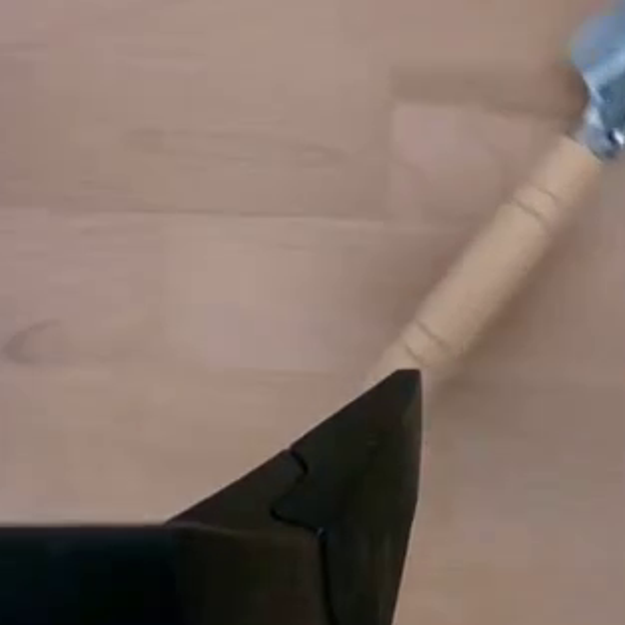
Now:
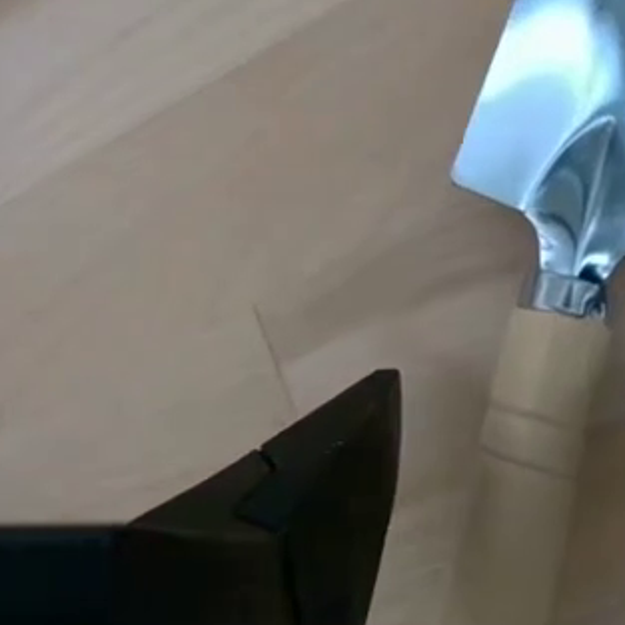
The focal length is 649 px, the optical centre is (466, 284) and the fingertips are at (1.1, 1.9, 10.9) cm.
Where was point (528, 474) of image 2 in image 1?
[532, 221]
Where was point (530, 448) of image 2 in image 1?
[537, 211]
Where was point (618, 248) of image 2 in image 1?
out of view
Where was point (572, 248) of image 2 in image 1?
[609, 118]
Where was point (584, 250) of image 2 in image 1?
[614, 123]
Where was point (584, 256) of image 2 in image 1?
[612, 126]
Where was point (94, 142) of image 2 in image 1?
out of view
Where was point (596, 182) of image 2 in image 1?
out of view
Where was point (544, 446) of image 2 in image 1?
[545, 213]
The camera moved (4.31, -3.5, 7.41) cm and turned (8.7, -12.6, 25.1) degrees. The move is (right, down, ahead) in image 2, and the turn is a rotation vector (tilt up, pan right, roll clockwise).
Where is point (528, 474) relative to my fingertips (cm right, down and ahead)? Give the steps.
In image 1: (532, 221)
Lens distortion: small
With the camera's turn undone = (532, 221) rotated by (-8.7, 12.6, -25.1) degrees = (663, 262)
Disparity in y = 262 − 474 = -212 px
Pixels from centre = 262 − 284 = -22 px
Depth = (focal length × move down − pixels from centre × move ahead) / disparity = (649 × (-3.5) − (-22) × 7.41) / (-212) = (-2271.5 − (-163.02)) / (-212) = -2108.48 / (-212) = 9.9 cm
Right of the camera = (x − centre x) × depth / focal length = (528 − 466) × 9.9 / 649 = 0.9 cm
Down from the camera = (y − centre y) × depth / focal length = (474 − 284) × 9.9 / 649 = 2.9 cm
From the fingertips = (right, down, depth) − fingertips = (0.9, 2.9, 9.9) − (1.1, 1.9, 10.9) = (-0.2, 1.0, -1.0) cm
Between the fingers? yes
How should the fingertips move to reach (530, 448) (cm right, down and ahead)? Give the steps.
In image 1: (537, 211)
Lens distortion: small
With the camera's turn undone = (537, 211) rotated by (-8.7, 12.6, -25.1) degrees = (663, 250)
Disparity in y = 250 − 448 = -198 px
Pixels from centre = 250 − 284 = -34 px
Depth = (focal length × move down − pixels from centre × move ahead) / disparity = (649 × (-3.5) − (-34) × 7.41) / (-198) = (-2271.5 − (-251.94)) / (-198) = -2019.56 / (-198) = 10.2 cm
Right of the camera = (x − centre x) × depth / focal length = (530 − 466) × 10.2 / 649 = 1.0 cm
Down from the camera = (y − centre y) × depth / focal length = (448 − 284) × 10.2 / 649 = 2.6 cm
From the fingertips = (right, down, depth) − fingertips = (1.0, 2.6, 10.2) − (1.1, 1.9, 10.9) = (-0.1, 0.7, -0.7) cm
Between the fingers? yes
